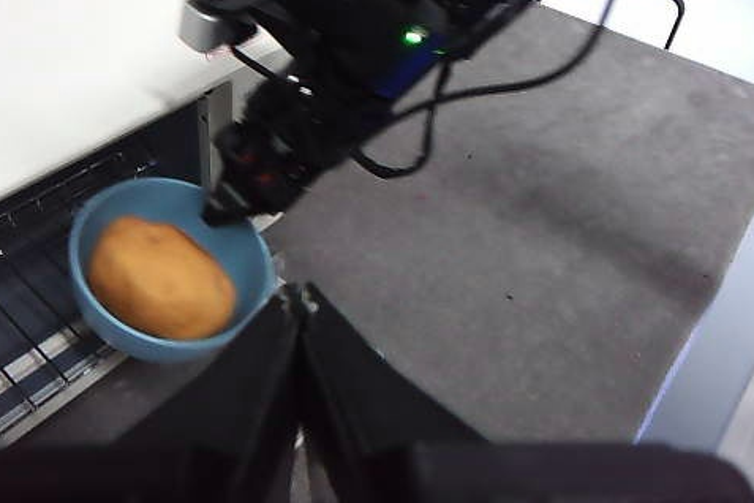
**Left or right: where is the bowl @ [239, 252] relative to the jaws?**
left

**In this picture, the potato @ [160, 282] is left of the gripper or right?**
left

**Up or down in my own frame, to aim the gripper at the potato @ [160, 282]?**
down

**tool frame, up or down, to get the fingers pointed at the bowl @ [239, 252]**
down

